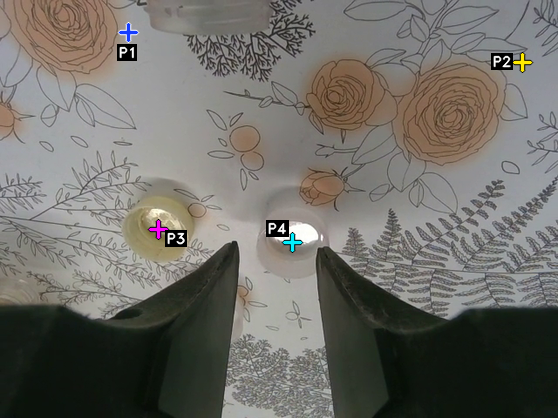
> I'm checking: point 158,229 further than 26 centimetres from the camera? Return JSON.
{"estimate": false}
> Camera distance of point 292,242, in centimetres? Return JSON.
{"estimate_cm": 16.5}
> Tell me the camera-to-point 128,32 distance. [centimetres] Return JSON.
{"estimate_cm": 12.3}
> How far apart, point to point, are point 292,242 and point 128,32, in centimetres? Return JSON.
{"estimate_cm": 10.9}
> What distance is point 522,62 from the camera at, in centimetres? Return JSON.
{"estimate_cm": 12.0}
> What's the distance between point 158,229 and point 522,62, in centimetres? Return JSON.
{"estimate_cm": 16.3}
